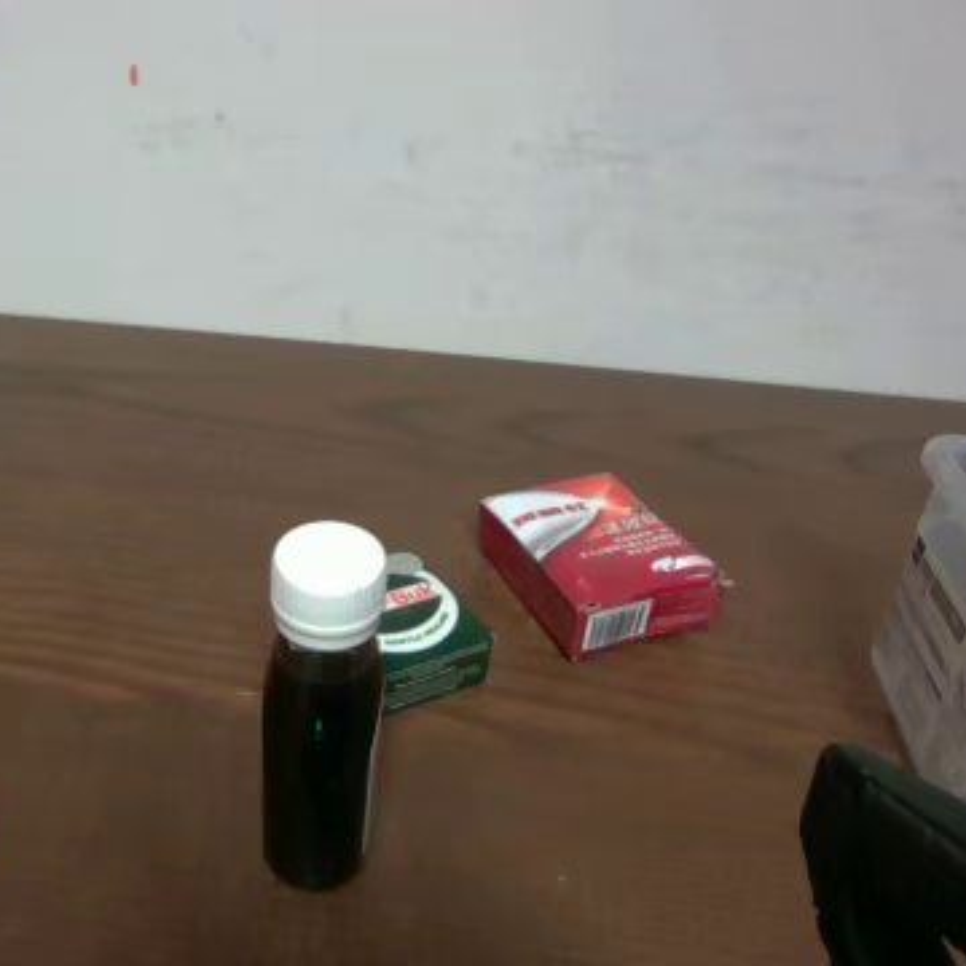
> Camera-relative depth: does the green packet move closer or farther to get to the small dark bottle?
closer
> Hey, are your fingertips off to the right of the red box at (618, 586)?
no
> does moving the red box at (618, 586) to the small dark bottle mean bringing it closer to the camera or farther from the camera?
closer
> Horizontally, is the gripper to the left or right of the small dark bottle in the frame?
right
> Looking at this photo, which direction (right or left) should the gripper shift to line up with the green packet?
right
